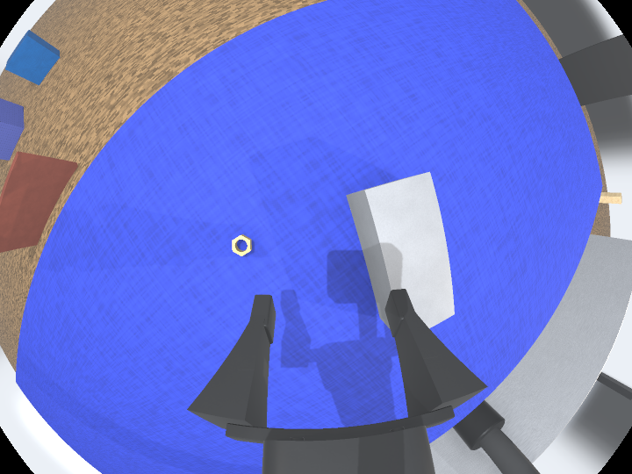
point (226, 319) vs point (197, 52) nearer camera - point (226, 319)
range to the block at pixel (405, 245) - 12.9 cm
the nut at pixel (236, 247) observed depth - 15.3 cm
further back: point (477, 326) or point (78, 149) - point (78, 149)
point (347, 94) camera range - 15.4 cm
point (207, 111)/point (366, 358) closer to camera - point (207, 111)
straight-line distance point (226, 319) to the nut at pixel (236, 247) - 5.9 cm
